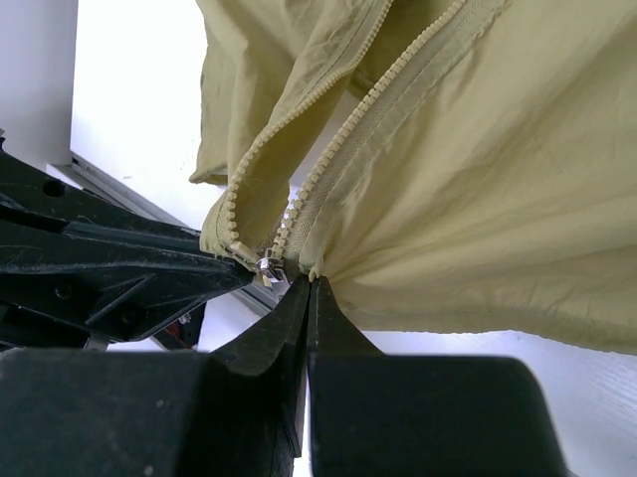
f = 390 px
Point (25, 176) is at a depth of 15 centimetres.
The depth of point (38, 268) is 14 centimetres.
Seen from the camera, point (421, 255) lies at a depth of 17 centimetres.
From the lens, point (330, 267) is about 15 centimetres away.
